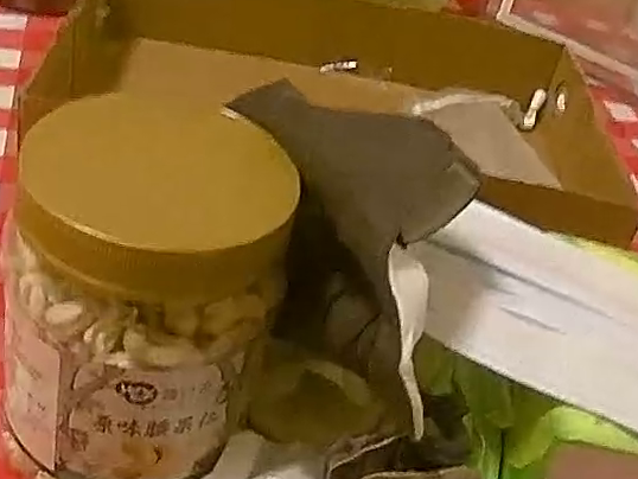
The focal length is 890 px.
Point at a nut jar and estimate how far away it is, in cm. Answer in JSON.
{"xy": [150, 229], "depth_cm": 25.3}
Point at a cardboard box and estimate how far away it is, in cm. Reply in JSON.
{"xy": [150, 25], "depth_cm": 60.3}
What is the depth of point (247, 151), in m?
0.292
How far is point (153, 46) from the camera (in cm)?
60.4
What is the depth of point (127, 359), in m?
0.273
